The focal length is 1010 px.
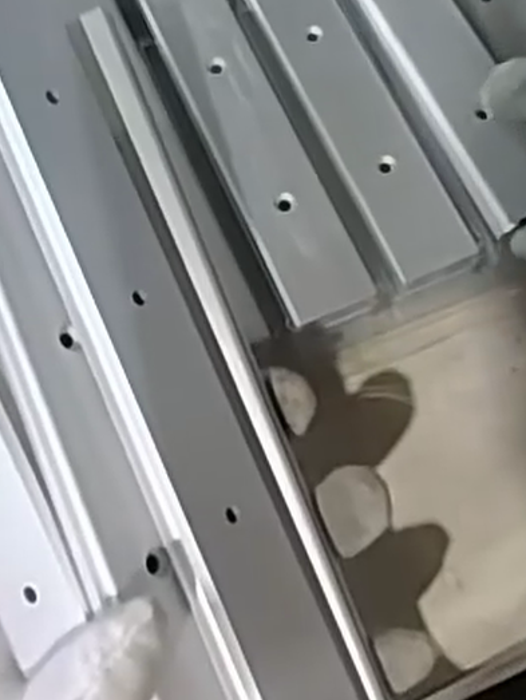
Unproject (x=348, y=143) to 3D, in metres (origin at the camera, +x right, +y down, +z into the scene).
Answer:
(0.030, -0.072, 0.350)

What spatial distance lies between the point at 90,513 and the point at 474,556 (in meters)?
0.14

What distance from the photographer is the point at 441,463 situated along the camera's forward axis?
35.3 centimetres

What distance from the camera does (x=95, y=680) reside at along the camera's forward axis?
23.7 centimetres

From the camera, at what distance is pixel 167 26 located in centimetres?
35.9

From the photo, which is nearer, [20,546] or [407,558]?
[20,546]

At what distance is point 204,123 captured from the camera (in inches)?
13.73

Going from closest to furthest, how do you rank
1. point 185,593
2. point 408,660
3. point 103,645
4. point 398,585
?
point 103,645
point 185,593
point 408,660
point 398,585

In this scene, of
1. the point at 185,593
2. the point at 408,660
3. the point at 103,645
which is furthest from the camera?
the point at 408,660

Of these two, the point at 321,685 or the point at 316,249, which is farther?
the point at 316,249

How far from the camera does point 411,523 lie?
34.6 cm

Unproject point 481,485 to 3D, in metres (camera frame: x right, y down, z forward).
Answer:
(0.074, 0.045, 0.351)

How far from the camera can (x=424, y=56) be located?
1.148ft

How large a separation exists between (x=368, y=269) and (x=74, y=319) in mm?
112

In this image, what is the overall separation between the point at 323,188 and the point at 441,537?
0.12 metres

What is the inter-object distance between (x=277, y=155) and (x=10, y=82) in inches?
4.44

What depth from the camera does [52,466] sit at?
0.26 m

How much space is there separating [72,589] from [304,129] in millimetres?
175

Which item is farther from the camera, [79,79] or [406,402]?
[406,402]

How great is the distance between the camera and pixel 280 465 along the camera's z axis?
0.29 meters

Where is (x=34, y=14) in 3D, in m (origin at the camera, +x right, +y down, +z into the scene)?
(-0.064, -0.093, 0.272)

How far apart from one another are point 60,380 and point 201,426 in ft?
0.12

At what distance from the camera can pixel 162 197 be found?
11.44 inches
